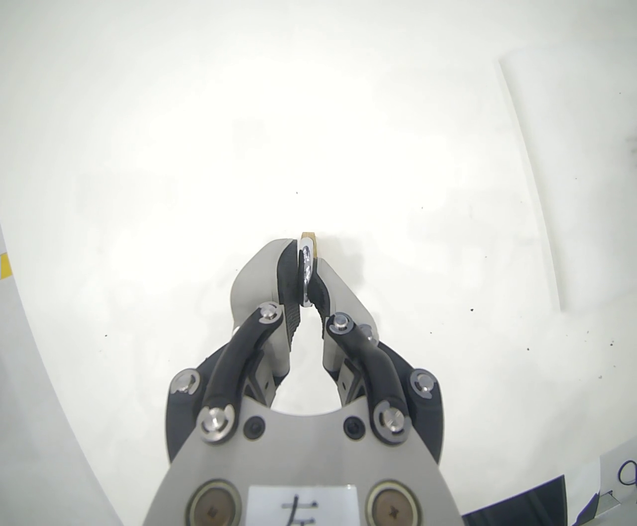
Operator: Give me the depth of the surface at (148, 245).
a) 18.0 cm
b) 6.3 cm
c) 30.5 cm
d) 10.7 cm
Robot: a
Operator: Say whether the surface at (350, 358) is located less than 17 cm from the camera that shot this.
a) Yes
b) No
Robot: a
Operator: Please report the distance between the lens and the surface at (225, 258).
a) 10.7 cm
b) 17.9 cm
c) 29.9 cm
Robot: b
Operator: What's the distance from my viewpoint to the surface at (100, 351)?
a) 32.9 cm
b) 18.9 cm
Robot: b
Operator: The surface at (342, 32) is further than the surface at (375, 409) by how much?
a) 5.6 cm
b) 18.3 cm
c) 10.1 cm
d) 3.1 cm
Robot: c
Operator: please estimate depth for the surface at (280, 176)
a) 17.3 cm
b) 8.0 cm
Robot: a
